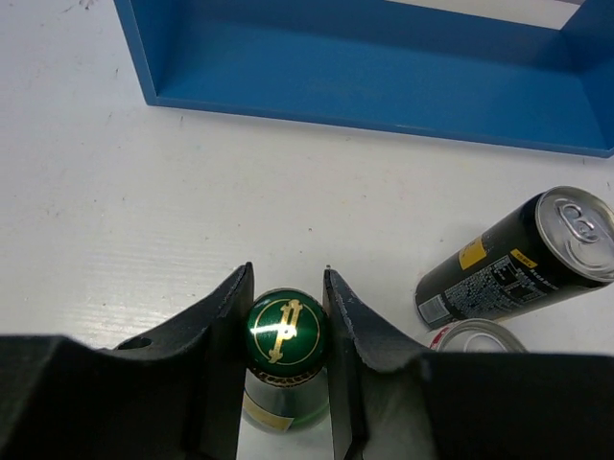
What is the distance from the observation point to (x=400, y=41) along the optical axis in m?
0.436

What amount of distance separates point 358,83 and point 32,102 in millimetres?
313

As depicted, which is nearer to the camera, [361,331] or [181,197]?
[361,331]

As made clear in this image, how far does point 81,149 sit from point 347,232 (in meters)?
0.246

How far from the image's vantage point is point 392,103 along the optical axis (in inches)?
15.53

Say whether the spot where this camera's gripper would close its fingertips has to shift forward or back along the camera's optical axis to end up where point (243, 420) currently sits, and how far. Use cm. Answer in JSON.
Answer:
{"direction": "forward", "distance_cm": 11.2}

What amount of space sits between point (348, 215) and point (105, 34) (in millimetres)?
313

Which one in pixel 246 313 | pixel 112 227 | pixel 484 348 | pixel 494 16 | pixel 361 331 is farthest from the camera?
pixel 494 16

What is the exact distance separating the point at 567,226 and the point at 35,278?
1.149ft

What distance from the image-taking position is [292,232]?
12.84 inches

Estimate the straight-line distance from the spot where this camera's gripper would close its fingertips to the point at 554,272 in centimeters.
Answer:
13.7

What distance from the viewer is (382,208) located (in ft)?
1.148

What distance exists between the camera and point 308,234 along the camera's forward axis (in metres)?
0.328

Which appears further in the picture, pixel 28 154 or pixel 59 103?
pixel 59 103

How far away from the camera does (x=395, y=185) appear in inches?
14.30

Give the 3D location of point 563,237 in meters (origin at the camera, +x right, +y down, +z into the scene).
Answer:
(0.131, 0.002, 0.189)

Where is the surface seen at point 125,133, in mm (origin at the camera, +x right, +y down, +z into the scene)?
(-164, -90, 340)

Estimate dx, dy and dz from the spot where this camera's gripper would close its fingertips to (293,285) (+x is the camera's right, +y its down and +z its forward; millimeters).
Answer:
(-4, 25, 157)

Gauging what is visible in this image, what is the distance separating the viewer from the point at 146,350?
0.225 feet

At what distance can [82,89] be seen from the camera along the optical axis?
352mm

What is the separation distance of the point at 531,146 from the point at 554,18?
0.820ft

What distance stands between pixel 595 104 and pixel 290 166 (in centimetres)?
37.4

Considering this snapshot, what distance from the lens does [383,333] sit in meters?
0.084

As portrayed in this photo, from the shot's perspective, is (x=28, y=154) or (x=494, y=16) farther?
(x=494, y=16)

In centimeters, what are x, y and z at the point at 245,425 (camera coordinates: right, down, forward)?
(-4.2, 13.5, 26.0)

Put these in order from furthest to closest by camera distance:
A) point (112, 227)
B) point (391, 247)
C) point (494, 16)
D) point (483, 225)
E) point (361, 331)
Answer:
point (494, 16), point (483, 225), point (391, 247), point (112, 227), point (361, 331)

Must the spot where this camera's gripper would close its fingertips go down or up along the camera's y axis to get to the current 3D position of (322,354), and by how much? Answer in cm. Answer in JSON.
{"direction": "down", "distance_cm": 1.8}
